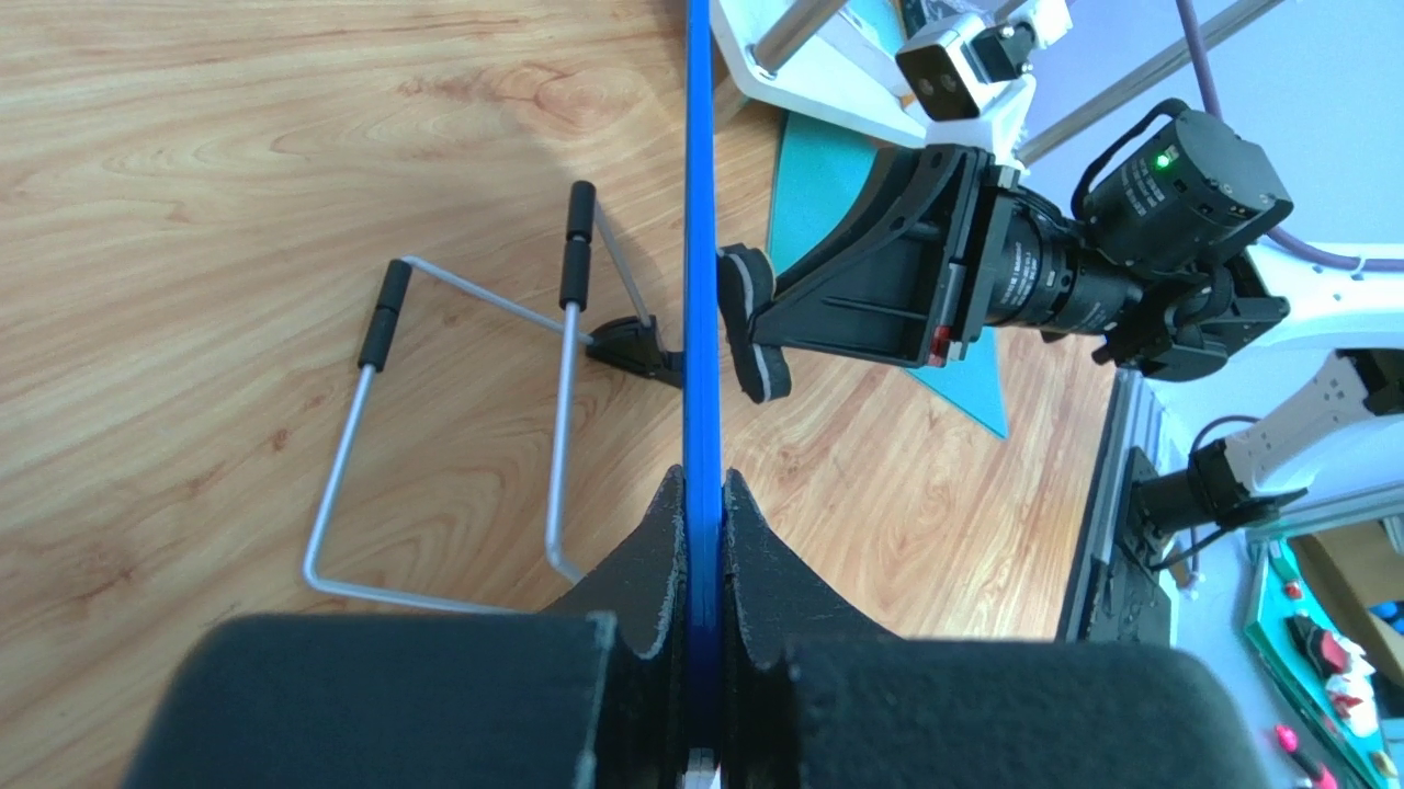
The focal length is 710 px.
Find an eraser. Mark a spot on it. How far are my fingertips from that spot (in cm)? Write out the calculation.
Where the fingertips would meet: at (708, 492), depth ≈ 14.9 cm
Eraser: at (745, 321), depth ≈ 31.6 cm
Ahead = object depth - fingertip depth = 31.6 - 14.9 = 16.7 cm
Right of the fingertips ≈ 1.5 cm
Down from the fingertips ≈ -5.4 cm
Distance = √(ahead² + right² + down²) = √(16.7² + 1.5² + (-5.4)²) = 17.6 cm
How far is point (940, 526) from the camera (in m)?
0.540
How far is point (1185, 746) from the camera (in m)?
0.032
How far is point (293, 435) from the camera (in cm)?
27.5
